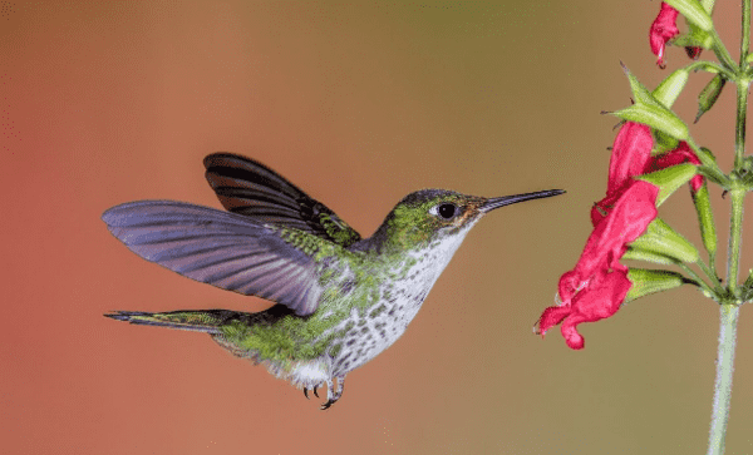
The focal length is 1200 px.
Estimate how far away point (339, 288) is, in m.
0.235
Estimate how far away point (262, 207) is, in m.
0.261
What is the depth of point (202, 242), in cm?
21.6
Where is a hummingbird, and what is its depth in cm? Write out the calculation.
Pixel: (298, 266)
Edge pixels: (109, 228), (561, 191)
Size in pixels = √((561 - 109)² + (228 - 191)²) = 454 px
Physical size ≈ 8.7 cm
Depth = focal length · physical size / size in pixels = 1200 · 8.7 / 454 = 23.0 cm
